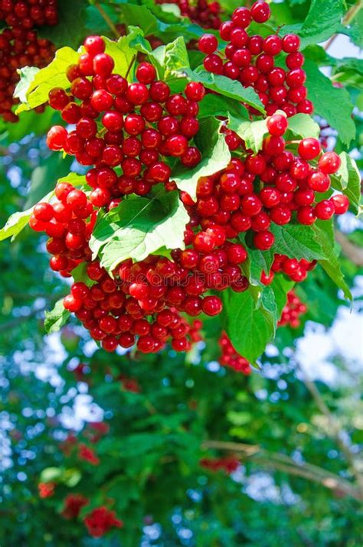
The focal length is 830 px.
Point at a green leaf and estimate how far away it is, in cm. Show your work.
Location: (139, 229)
Edges: (91, 249), (185, 210)
Size in pixels = √((185 − 91)² + (249 − 210)²) = 102 px
Real size ≈ 4.6 cm
Depth = focal length × real size ÷ size in pixels = 830 × 4.6 ÷ 102 = 37.4 cm
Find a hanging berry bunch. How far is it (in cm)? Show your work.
Location: (123, 125)
Edges: (68, 78), (191, 167)
Size in pixels = √((191 − 68)² + (167 − 78)²) = 152 px
Real size ≈ 7.2 cm
Depth = focal length × real size ÷ size in pixels = 830 × 7.2 ÷ 152 = 39.3 cm
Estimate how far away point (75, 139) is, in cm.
39.9
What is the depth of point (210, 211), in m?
0.393
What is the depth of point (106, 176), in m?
0.394
